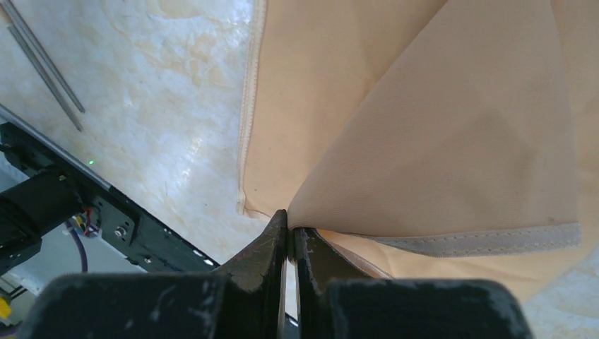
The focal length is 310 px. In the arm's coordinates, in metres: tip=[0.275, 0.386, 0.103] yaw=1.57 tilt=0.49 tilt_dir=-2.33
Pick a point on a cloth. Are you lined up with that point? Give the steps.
Cloth: at (423, 155)
Where the gripper would land: (336, 144)
Gap right in the image ≈ 0.056 m
Gap up in the image ≈ 0.020 m, ignoring height (the point only appears below the landing spot because of the viewpoint)
Image right, in the arm's axes = (cos(yaw), sin(yaw)) = (cos(1.57), sin(1.57)) = (0.001, 1.000)
Image up, in the arm's axes = (-sin(yaw), cos(yaw)) = (-1.000, 0.001)
Move = gap right · image right + gap up · image up = 0.056 · (0.001, 1.000) + 0.020 · (-1.000, 0.001) = (-0.020, 0.056) m
Target = tip + move = (0.275, 0.386) + (-0.020, 0.056) = (0.255, 0.442) m
Length of the move = √((-0.020)² + 0.056²) = 0.059 m
Lined up (within 0.02 m)? 0.059 ≥ 0.02, so no
